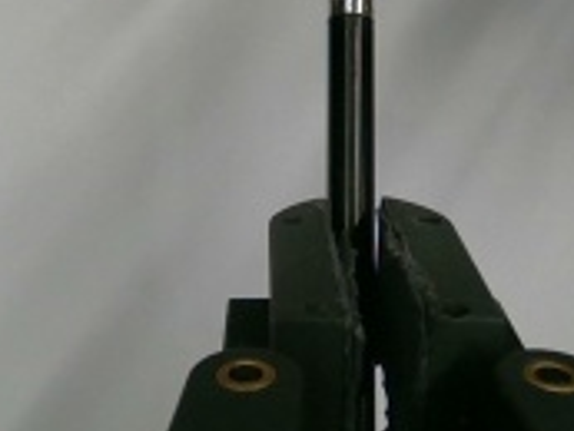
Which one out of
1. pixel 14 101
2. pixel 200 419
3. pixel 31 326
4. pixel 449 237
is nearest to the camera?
pixel 200 419

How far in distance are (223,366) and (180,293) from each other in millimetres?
142

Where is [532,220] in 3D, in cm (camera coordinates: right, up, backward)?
(7.8, -0.2, -22.9)

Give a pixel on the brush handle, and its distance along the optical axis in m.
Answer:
(350, 117), 0.096 m

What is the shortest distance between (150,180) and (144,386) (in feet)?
0.209

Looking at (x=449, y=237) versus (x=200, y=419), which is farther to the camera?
(x=449, y=237)

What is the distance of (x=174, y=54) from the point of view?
0.245 metres

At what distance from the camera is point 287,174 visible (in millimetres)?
230

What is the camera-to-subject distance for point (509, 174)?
235 mm

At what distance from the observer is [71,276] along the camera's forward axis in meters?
0.212

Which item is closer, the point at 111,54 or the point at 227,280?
the point at 227,280

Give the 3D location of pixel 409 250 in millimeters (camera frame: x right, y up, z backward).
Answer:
(15, -4, -91)

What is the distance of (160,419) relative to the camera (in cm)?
19.8

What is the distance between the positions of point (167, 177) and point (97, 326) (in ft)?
0.167

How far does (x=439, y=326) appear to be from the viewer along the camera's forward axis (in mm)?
77

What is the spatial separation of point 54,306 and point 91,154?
0.050 metres

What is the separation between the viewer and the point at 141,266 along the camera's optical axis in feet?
0.704

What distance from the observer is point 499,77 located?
24.9cm
